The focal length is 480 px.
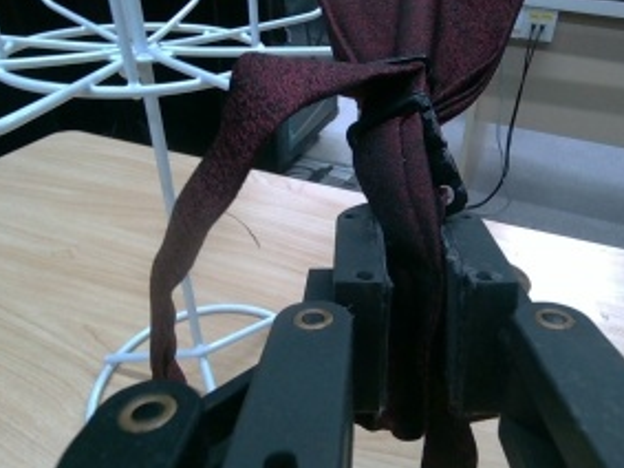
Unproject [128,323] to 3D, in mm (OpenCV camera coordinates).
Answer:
(-127, 63, 356)

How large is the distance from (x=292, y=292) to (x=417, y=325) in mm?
288

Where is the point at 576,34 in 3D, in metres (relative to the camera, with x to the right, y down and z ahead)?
(0.703, -0.531, 1.182)

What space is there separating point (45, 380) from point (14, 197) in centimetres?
25.2

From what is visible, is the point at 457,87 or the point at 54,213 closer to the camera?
the point at 457,87

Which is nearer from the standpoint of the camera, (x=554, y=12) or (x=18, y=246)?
(x=18, y=246)

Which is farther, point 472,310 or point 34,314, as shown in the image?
point 34,314

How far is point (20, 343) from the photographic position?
13.64 inches

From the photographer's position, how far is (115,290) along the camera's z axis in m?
0.384

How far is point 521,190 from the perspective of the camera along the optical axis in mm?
1766

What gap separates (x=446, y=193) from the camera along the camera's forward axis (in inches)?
3.66

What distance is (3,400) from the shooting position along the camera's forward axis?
12.20 inches

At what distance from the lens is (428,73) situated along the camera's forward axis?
3.60 inches

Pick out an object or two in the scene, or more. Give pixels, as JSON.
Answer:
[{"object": "dark red bow tie", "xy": [420, 78]}]

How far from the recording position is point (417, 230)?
8.5cm

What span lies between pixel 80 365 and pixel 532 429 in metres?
0.321

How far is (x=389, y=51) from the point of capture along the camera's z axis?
0.095 metres

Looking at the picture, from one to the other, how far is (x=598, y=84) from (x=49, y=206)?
133.4 cm
